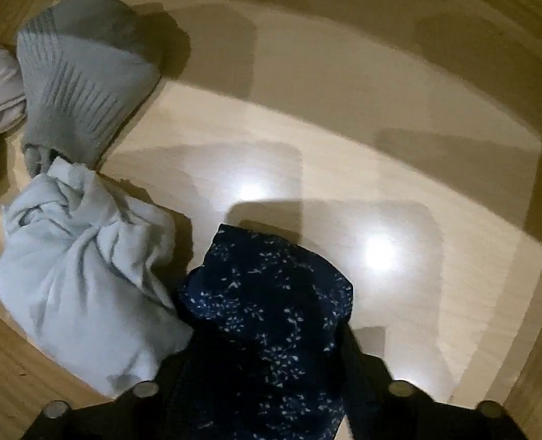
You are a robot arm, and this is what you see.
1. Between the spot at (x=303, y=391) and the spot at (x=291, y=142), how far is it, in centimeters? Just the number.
12.1
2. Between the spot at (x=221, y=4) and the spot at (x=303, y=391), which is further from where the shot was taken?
spot at (x=221, y=4)
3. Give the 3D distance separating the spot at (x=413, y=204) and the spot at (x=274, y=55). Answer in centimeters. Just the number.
11.4
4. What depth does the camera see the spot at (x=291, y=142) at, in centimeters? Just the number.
16.5
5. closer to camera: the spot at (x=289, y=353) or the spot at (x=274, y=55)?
spot at (x=289, y=353)
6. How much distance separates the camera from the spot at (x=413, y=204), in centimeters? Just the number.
16.0
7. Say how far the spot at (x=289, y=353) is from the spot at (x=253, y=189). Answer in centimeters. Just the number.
8.9
